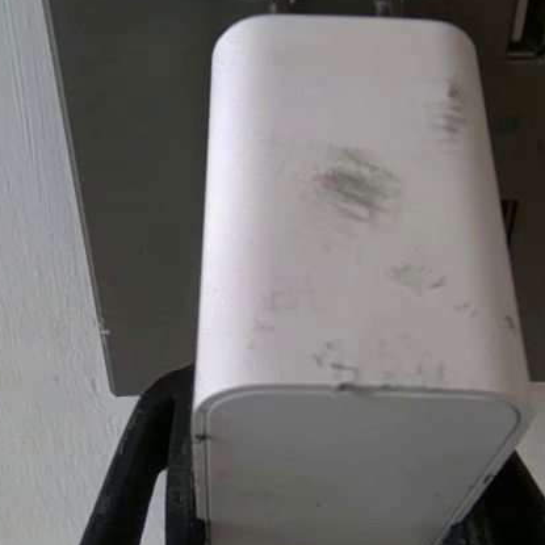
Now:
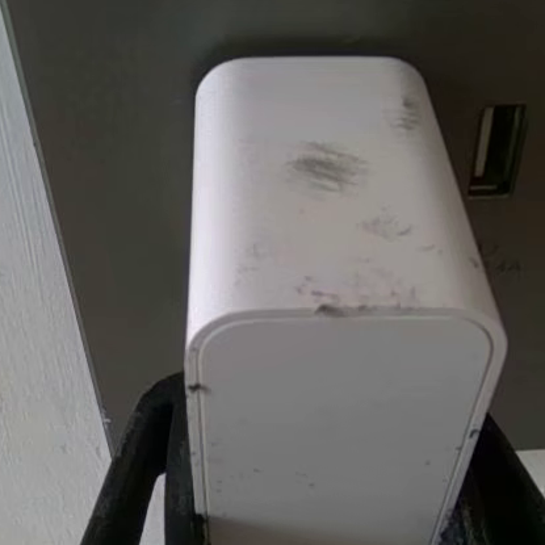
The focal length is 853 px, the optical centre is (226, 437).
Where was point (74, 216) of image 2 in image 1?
[79, 70]
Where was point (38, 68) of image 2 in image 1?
out of view
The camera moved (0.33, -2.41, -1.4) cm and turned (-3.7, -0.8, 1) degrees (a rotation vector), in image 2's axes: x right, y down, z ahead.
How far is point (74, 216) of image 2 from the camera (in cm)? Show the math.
Same point in image 1: (79, 70)
Lens distortion: small
Without the rotation = (79, 70) rotated by (3.7, 0.8, -1) degrees = (80, 6)
Parallax in y = 6 - 216 = -210 px
Pixels from centre = 6 - 437 = -431 px
Depth = (focal length * move down - pixels from centre * move ahead) / parallax = (853 * (-2.41) - (-431) * (-1.4)) / (-210) = (-2055.73 - 603.4) / (-210) = -2659.13 / (-210) = 12.7 cm
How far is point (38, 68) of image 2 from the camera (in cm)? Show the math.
Same point in image 1: out of view, so can't triangulate
Depth ≈ 10.9 cm
